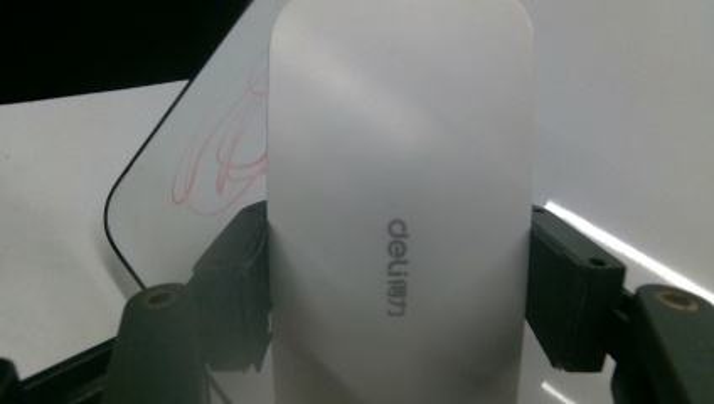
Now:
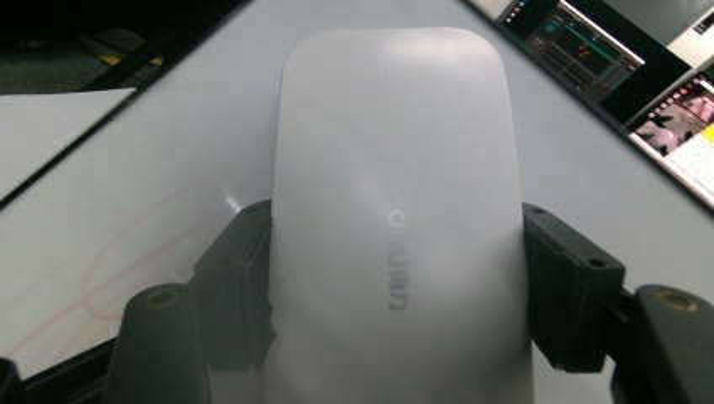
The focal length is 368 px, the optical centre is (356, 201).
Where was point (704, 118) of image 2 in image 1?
out of view
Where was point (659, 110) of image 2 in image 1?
out of view
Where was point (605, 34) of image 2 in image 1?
out of view
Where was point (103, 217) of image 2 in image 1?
[254, 53]
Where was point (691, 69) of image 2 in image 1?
out of view
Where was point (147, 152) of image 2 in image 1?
[271, 16]
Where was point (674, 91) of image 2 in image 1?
out of view
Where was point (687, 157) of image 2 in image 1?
out of view
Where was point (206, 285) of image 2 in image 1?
on the gripper
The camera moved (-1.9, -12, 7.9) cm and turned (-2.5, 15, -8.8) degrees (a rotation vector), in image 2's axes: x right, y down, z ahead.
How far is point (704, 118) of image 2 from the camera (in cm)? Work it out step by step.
In image 1: out of view, so can't triangulate
Estimated depth: about 111.6 cm
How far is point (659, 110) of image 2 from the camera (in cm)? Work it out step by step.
In image 1: out of view, so can't triangulate
Estimated depth: about 117.5 cm
